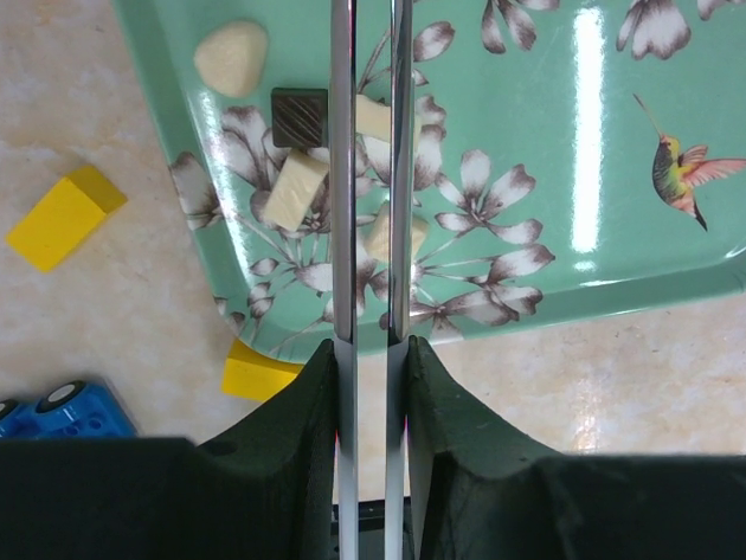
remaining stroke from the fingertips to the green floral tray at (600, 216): 4.6 inches
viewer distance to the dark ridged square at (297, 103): 8.9 inches
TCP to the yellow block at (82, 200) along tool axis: 4.0 inches
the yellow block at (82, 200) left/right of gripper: Left
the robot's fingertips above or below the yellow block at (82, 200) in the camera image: Below
